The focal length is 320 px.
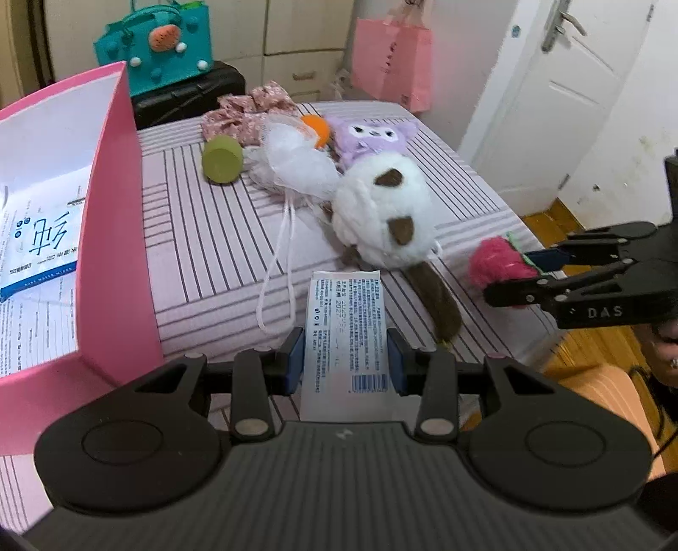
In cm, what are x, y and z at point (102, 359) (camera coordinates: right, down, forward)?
(-7.7, 3.2, 7.7)

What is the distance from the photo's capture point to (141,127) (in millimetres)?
640

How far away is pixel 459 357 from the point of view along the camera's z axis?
8.02 inches

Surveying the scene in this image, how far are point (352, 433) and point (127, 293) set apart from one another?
5.22 inches

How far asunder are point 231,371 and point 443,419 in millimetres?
64

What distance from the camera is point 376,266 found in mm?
240

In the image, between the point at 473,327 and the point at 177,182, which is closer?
the point at 473,327

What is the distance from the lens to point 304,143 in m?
0.236

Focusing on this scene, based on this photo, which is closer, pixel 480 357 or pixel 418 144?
pixel 480 357

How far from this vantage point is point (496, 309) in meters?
0.236

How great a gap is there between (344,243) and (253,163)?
0.375 feet

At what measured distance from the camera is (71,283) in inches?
6.84

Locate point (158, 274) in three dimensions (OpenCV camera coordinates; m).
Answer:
(-0.133, 0.009, 0.202)

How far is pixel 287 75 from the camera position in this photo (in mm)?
1021

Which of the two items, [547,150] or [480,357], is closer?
[480,357]

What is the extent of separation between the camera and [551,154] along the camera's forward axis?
1.042 metres

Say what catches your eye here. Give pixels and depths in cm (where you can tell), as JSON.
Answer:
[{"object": "pink strawberry plush", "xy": [498, 265], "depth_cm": 20.4}, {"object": "white-and-brown plush", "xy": [382, 212], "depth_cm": 19.6}, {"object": "green cylinder", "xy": [223, 159], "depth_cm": 24.9}, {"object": "orange ball", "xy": [318, 127]}, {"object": "open pink box", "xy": [115, 221], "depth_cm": 13.4}, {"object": "striped bed", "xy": [204, 254], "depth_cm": 22.0}]

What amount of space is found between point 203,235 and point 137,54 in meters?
0.673
